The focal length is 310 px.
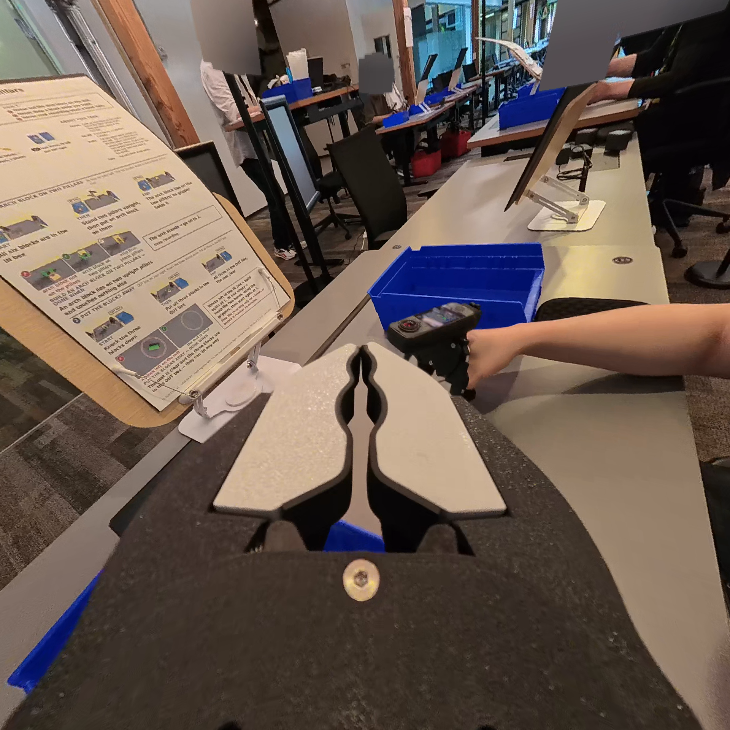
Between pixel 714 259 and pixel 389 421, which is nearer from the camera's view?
pixel 389 421

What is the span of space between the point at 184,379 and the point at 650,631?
56.5 centimetres

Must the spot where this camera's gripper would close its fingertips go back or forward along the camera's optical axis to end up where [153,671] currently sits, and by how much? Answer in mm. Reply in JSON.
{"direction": "back", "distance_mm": 104}

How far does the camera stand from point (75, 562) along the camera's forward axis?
43.3 centimetres

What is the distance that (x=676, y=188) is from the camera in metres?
1.796

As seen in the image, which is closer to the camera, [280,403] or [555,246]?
[280,403]

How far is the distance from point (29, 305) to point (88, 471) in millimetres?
1804

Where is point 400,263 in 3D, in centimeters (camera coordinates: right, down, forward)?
(8.1, -23.3, 70.4)

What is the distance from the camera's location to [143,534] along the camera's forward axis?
0.059 m

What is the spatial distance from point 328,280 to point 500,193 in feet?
2.564

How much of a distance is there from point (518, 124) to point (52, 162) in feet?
6.921

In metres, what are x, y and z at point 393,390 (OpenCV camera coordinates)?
(0.009, 0.008, 0.098)

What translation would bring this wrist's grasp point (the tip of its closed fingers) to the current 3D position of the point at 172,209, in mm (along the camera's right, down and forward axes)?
(-281, -221, 305)

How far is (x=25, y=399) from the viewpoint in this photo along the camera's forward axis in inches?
95.11

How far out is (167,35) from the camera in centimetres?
381.6

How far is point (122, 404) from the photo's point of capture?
1.264 feet

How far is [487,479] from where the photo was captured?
7.1 cm

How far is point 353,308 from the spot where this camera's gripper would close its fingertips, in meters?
0.649

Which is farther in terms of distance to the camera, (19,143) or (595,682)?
(19,143)

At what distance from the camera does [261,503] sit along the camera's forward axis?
6.4cm

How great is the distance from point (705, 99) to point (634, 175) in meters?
0.850

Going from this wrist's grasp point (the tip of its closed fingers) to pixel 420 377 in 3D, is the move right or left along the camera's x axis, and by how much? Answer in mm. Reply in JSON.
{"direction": "right", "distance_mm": 20}

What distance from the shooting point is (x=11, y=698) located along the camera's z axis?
0.331m

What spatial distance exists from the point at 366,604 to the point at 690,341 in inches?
20.78

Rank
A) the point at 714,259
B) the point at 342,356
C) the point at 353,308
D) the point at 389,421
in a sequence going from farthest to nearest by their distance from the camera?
1. the point at 714,259
2. the point at 353,308
3. the point at 342,356
4. the point at 389,421

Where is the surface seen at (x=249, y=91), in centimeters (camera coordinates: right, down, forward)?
(-92.4, -218.7, 244.5)

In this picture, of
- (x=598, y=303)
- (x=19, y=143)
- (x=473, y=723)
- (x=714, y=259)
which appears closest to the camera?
(x=473, y=723)
